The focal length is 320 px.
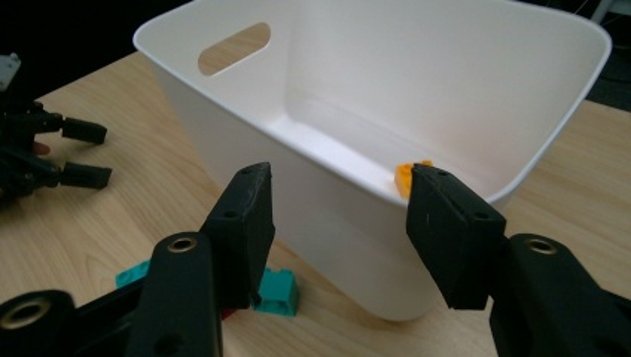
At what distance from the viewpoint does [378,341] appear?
217 mm

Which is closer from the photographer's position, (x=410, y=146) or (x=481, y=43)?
(x=481, y=43)

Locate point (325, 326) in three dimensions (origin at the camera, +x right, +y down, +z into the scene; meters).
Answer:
(0.007, 0.104, 0.226)

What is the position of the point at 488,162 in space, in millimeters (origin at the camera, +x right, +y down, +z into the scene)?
(149, -13, 275)

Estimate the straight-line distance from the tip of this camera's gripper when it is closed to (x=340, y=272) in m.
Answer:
0.105

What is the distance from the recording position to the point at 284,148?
139 mm

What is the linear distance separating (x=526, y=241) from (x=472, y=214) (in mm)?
12

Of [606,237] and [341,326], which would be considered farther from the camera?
[606,237]

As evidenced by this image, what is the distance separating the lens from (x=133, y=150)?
37.1 cm

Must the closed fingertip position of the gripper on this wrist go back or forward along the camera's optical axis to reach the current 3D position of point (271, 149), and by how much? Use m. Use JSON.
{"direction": "forward", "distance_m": 0.037}

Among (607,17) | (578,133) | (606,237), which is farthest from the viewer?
(607,17)

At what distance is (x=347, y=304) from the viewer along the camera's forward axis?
235 millimetres

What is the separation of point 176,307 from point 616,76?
1.990 meters

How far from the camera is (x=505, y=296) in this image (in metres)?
0.068

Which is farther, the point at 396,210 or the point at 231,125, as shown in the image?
the point at 231,125

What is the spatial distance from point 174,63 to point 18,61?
16.0 cm

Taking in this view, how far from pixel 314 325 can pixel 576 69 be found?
0.230 m

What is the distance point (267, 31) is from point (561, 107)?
446 millimetres

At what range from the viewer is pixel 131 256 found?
0.278 metres

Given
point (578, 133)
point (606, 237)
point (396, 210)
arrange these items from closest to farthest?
point (396, 210), point (606, 237), point (578, 133)

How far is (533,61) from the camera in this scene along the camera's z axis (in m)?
0.211

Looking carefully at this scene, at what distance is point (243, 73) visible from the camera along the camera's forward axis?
313 mm

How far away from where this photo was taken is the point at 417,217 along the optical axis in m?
0.094

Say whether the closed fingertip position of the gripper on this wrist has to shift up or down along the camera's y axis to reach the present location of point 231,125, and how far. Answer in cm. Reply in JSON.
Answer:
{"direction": "up", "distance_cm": 3.4}

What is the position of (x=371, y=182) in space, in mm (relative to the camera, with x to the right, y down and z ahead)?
(53, 4, 303)

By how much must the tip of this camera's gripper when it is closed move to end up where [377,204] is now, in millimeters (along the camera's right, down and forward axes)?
(14, 3, 6)

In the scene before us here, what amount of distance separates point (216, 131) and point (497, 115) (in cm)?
20.7
